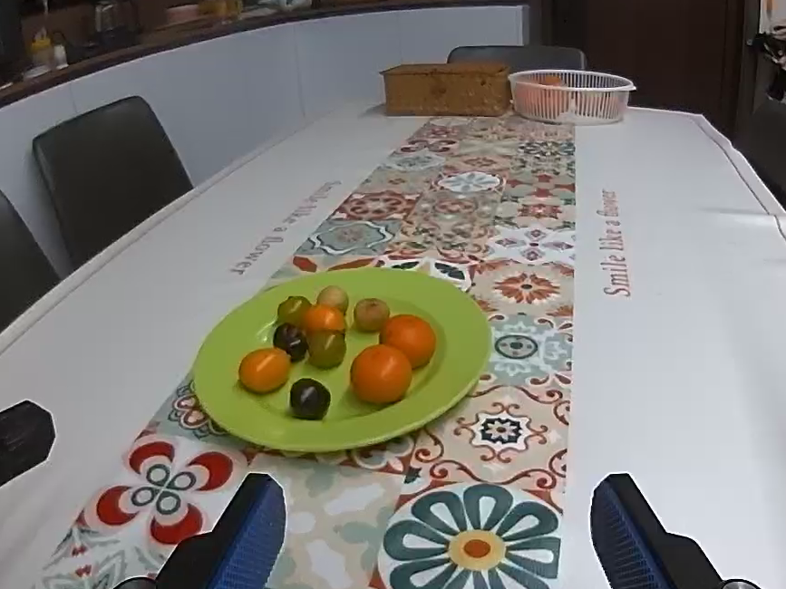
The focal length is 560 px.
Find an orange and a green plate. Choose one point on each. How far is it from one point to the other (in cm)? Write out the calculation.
Orange: pixel (382, 374), depth ≈ 34.8 cm
Green plate: pixel (260, 419), depth ≈ 34.1 cm
Gap in the image plane ≈ 8.3 cm
Depth gap = 34.8 - 34.1 = 0.7 cm
Straight-line distance = √(gap in the image plane² + depth gap²) = √(8.3² + 0.7²) = 8.3 cm
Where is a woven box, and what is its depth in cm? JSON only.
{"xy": [467, 88], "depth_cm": 105.4}
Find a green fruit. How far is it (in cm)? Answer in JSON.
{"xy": [326, 345], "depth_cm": 39.2}
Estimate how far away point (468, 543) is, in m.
0.276
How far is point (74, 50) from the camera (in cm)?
127.9
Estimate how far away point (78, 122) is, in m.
0.981
